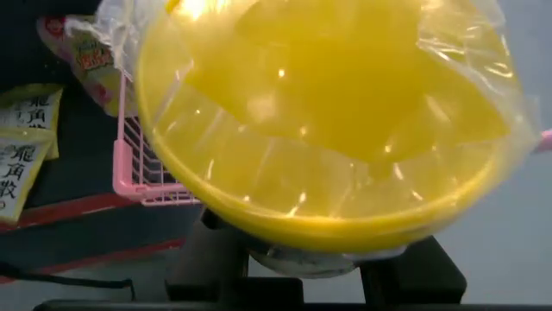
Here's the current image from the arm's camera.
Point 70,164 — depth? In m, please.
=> Approximately 0.587 m.
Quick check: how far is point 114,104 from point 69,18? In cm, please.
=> Around 16.6 cm, point to point.
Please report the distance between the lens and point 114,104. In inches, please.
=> Close to 23.2 in.
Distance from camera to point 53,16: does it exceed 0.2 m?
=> Yes.
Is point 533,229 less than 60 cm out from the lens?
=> No.
